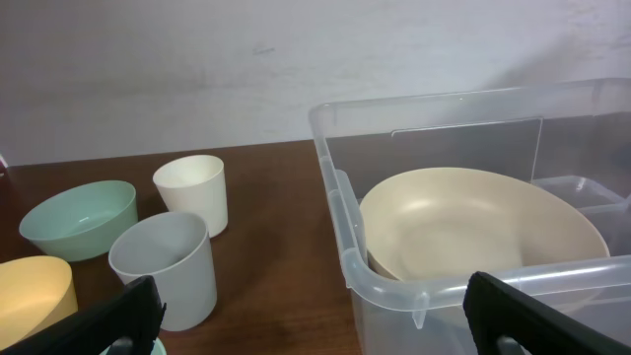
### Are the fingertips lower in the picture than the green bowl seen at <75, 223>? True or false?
true

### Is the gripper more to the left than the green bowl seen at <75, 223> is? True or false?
false

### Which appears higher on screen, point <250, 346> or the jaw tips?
the jaw tips

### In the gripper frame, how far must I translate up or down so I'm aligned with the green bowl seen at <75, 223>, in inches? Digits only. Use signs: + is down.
6.4

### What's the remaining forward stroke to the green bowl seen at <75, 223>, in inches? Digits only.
10.7

